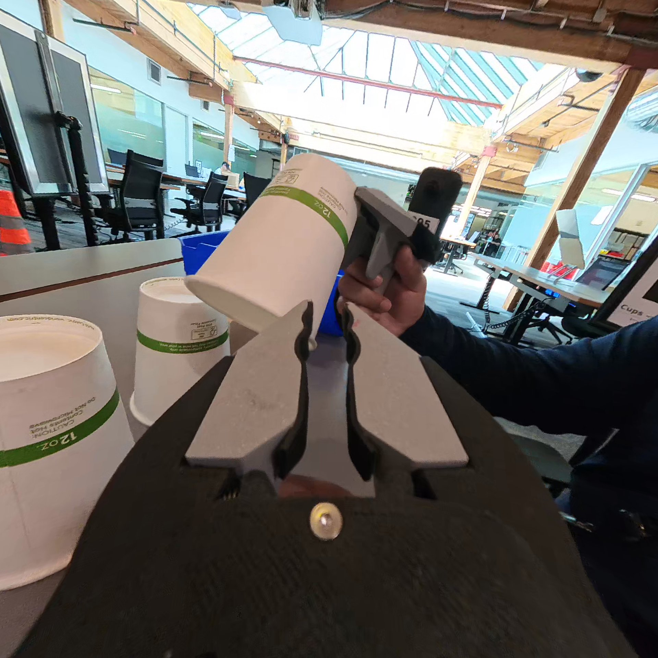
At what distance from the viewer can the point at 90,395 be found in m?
0.135

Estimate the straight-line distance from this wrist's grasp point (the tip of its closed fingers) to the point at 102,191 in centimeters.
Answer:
97.9

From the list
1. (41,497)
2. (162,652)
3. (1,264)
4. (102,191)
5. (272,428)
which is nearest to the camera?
(162,652)

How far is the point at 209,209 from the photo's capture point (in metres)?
3.737

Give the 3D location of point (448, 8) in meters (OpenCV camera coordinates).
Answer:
(1.297, -3.473, 2.990)

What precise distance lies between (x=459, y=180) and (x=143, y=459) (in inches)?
13.22

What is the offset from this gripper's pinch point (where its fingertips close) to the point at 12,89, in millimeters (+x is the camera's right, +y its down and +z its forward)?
(-614, -451, 384)

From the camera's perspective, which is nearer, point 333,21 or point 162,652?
point 162,652

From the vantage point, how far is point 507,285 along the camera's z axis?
16.177 ft

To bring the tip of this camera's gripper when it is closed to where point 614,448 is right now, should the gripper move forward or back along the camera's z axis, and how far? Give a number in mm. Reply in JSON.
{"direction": "forward", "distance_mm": 192}

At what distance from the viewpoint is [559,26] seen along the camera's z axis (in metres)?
2.900

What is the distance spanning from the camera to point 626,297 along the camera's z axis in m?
0.616

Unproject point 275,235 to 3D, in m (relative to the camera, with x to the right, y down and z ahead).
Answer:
(-0.029, -0.051, 0.151)

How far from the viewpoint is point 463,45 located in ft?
10.532

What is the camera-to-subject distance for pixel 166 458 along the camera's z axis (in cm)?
6.4

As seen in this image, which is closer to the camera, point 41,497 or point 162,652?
point 162,652

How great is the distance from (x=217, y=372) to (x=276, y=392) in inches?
0.85

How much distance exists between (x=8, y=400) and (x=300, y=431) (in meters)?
0.124

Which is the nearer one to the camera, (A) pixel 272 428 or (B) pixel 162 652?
(B) pixel 162 652

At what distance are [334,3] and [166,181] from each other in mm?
2838

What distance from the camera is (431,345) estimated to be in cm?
33.4

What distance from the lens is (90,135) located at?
727 millimetres

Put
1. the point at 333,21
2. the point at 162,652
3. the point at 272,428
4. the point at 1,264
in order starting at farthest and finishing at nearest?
the point at 333,21
the point at 1,264
the point at 272,428
the point at 162,652

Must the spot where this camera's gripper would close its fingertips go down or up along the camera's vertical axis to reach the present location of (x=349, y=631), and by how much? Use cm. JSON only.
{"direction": "down", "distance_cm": 5.6}

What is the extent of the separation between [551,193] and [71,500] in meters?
6.656

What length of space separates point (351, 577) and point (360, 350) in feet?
0.210

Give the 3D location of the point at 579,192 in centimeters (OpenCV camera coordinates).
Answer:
(303.7, -165.5, 335.3)
